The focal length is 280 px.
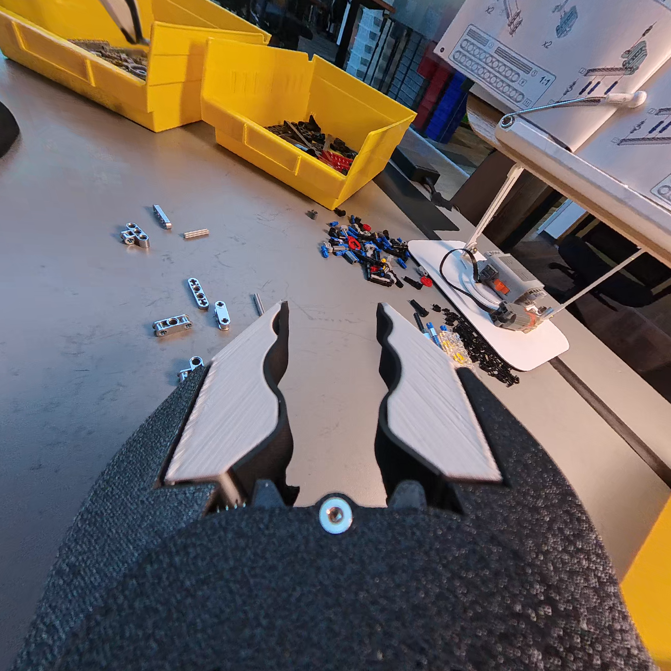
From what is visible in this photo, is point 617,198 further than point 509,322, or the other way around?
point 509,322

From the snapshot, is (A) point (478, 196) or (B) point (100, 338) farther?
(A) point (478, 196)

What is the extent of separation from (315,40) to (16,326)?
5.94m

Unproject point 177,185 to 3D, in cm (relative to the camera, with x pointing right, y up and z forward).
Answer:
(-16.7, 15.9, 29.8)

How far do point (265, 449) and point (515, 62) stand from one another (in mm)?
387

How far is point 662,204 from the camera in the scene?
0.23 meters

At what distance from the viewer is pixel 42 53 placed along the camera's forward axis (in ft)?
0.99

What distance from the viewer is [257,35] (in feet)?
1.39

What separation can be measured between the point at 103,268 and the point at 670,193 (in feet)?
1.44

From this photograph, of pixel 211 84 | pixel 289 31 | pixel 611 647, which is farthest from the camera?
pixel 289 31

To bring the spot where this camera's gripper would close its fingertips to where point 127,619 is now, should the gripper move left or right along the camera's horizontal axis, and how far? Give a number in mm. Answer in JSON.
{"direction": "left", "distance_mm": 30}

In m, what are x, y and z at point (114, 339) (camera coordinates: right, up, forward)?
(-0.140, -0.003, 0.178)

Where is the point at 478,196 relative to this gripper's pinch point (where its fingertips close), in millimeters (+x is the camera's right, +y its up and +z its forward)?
(1085, 1036, 1976)

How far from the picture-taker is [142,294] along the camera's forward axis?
0.672 feet

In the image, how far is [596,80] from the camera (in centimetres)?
23.5

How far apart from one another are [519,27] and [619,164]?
15.4 cm

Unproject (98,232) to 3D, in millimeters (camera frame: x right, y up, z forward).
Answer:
(-189, 82, 224)

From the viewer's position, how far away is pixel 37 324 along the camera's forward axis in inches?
6.60

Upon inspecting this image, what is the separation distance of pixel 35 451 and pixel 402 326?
0.18 metres

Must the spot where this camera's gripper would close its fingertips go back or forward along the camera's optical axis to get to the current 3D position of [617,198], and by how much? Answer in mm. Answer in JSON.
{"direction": "forward", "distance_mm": 80}

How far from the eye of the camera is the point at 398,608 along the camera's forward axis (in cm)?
4.1

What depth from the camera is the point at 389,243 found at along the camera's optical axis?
377 mm

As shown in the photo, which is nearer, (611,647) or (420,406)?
(611,647)

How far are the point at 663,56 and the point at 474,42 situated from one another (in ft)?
0.49

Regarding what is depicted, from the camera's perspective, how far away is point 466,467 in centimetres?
6.4

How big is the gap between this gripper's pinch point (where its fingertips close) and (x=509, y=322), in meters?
0.28

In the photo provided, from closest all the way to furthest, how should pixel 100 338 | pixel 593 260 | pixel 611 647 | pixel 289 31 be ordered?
pixel 611 647, pixel 100 338, pixel 593 260, pixel 289 31
